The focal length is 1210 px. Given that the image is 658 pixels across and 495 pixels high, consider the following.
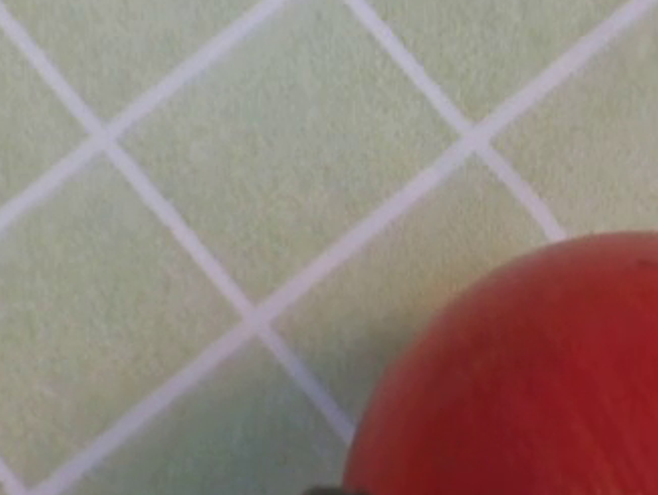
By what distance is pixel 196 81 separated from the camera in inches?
8.26

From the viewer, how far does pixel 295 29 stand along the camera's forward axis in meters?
0.212

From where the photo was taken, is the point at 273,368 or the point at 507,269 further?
the point at 273,368

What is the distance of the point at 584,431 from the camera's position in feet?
0.427

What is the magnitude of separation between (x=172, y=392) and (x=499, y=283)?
7.1 cm

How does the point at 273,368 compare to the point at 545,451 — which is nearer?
the point at 545,451

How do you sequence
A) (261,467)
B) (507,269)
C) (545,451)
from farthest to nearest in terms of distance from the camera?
(261,467) > (507,269) > (545,451)

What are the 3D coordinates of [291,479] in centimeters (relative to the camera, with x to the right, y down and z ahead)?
(-0.6, 3.9, 20.1)

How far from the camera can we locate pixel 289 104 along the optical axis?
0.210 m

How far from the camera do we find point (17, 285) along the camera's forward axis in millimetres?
203

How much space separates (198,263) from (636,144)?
0.253 feet

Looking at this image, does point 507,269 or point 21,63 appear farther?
point 21,63

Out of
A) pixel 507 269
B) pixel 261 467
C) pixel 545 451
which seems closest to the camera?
pixel 545 451

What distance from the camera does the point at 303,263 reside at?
0.206 m

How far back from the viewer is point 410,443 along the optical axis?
0.142 meters

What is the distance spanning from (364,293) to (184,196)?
0.035 meters

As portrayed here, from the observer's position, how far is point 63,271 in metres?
0.204

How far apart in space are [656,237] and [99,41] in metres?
0.103

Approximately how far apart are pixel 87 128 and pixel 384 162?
0.051 meters

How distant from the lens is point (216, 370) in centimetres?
20.3

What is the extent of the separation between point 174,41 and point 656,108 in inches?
3.27

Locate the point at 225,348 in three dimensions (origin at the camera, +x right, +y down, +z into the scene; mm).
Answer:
(-17, 17, 203)

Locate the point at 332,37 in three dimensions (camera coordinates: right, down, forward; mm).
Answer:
(0, -36, 212)
